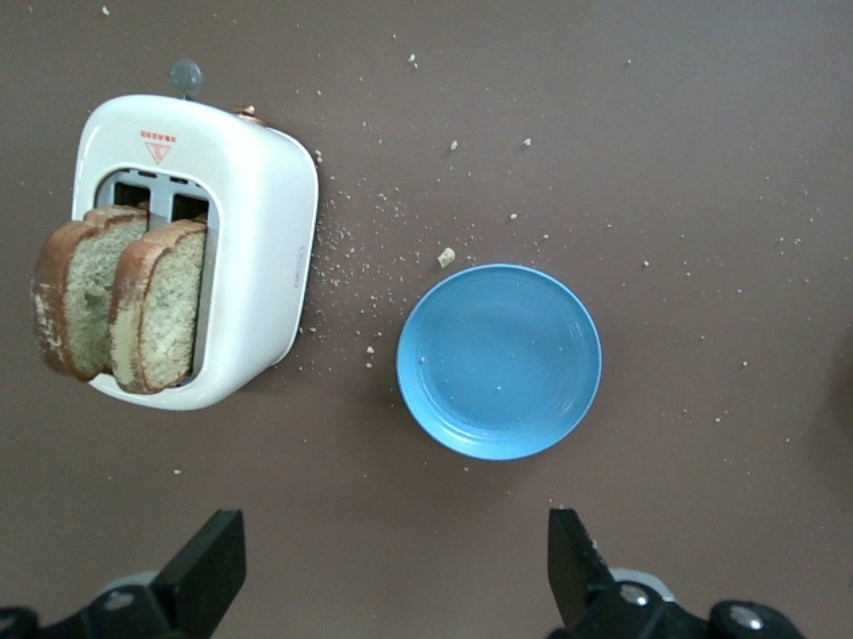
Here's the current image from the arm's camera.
The blue plate @ (499, 352), compared to the toast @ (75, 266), appears on the right side in the image.
The blue plate @ (499, 352) lies, in relation to the toaster, on the right side of it in the image.
toward the blue plate @ (499, 352), the camera-relative depth direction for the toaster: farther
Along the image's vertical axis, the toaster is displaced from the blue plate @ (499, 352) in this direction: up.
